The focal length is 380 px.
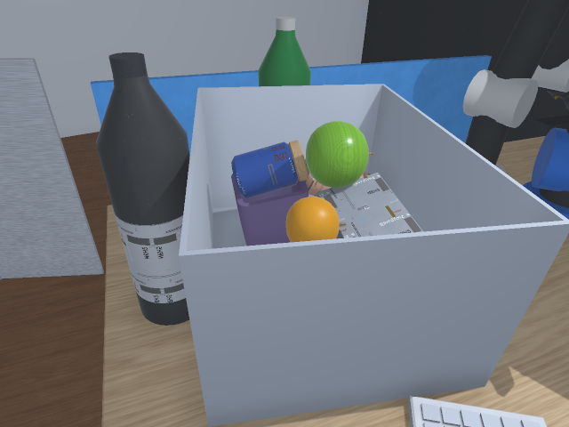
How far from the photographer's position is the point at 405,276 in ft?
0.980

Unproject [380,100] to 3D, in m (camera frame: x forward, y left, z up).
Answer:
(0.632, -0.159, 0.187)

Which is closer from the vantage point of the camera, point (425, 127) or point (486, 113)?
point (425, 127)

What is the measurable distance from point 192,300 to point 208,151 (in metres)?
0.400

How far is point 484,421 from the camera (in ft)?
1.210

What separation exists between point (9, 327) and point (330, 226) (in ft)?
5.215

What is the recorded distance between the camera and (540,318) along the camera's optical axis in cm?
50.1

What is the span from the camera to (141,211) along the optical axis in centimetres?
38.2

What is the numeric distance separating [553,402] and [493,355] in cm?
9.6

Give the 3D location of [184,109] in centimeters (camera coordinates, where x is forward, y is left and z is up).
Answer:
(99.1, 26.1, 27.1)

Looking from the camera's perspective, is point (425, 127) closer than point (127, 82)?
No

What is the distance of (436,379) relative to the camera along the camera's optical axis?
0.393 meters

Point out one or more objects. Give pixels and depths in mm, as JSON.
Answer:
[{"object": "bottle", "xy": [147, 186], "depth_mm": 368}, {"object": "jar", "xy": [269, 169], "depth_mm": 508}]

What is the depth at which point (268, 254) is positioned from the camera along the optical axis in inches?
10.42

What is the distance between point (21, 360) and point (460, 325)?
152.8 centimetres

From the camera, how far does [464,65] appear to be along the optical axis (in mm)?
1230

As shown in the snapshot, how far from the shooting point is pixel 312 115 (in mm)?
629
